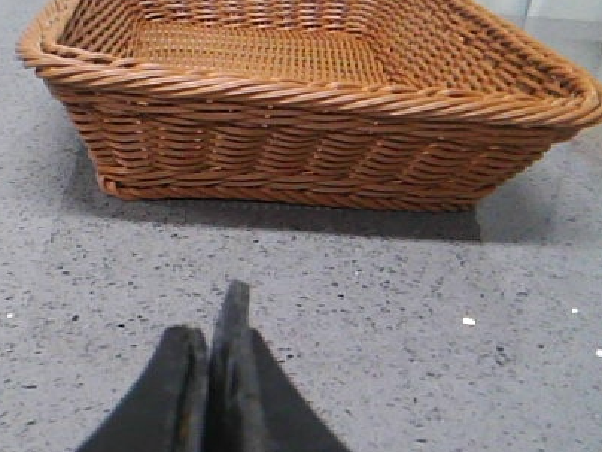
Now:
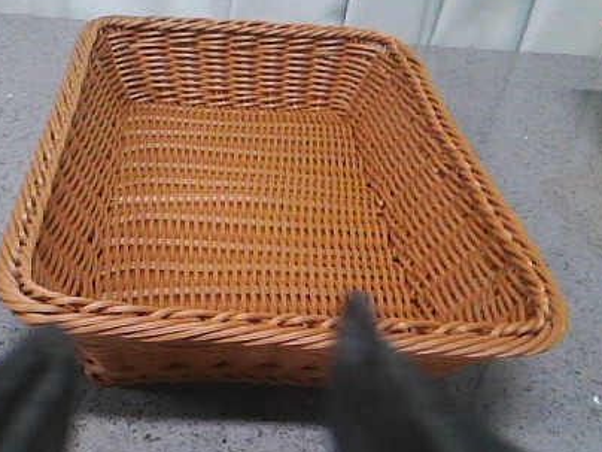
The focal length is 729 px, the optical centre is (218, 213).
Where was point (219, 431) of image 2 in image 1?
[251, 235]
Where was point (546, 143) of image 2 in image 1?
hidden
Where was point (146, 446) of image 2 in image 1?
[174, 241]
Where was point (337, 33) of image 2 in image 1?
out of view
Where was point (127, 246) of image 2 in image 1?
hidden
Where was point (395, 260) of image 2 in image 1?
hidden
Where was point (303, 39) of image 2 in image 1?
out of view
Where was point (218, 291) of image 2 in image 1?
hidden
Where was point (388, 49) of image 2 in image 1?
out of view
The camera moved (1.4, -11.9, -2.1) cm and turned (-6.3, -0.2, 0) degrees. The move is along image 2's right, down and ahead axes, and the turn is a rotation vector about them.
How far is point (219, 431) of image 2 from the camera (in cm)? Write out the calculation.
Same point in image 1: (251, 235)
Lens distortion: small
Corrected for the turn = (251, 235) rotated by (6.3, 0.2, 0) degrees = (254, 155)
Disparity in y = 155 − 431 = -276 px
Pixels from centre = 155 − 213 = -58 px
Depth = (focal length × move down − pixels from centre × move ahead) ÷ disparity = (729 × (-11.9) − (-58) × (-2.1)) ÷ (-276) = (-8675.1 − 121.8) ÷ (-276) = -8796.9 ÷ (-276) = 31.9 cm
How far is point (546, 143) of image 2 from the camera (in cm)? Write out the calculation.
Same point in image 1: hidden, so can't triangulate
Depth by eye ≈ 58.1 cm
